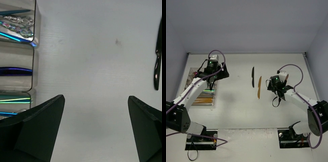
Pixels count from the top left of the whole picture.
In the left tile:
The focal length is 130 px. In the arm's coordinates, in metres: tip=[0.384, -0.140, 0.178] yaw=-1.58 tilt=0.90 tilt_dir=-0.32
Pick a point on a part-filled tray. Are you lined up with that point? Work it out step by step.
Part-filled tray: pixel (34, 64)
Where the gripper would land if lowered vertically: (73, 88)
Gap right in the picture ≈ -0.078 m
Gap up in the picture ≈ 0.050 m
Picture right, in the arm's axes = (cos(yaw), sin(yaw)) = (cos(-1.58), sin(-1.58)) = (-0.009, -1.000)
Picture up, in the arm's axes = (-sin(yaw), cos(yaw)) = (1.000, -0.009)
Move = gap right · picture right + gap up · picture up = -0.078 · (-0.009, -1.000) + 0.050 · (1.000, -0.009) = (0.051, 0.078) m
New position = tip + move = (0.384, -0.140) + (0.051, 0.078) = (0.435, -0.062) m
Length of the move = √(0.051² + 0.078²) = 0.093 m
Lined up (within 0.02 m)? 0.093 ≥ 0.02, so no
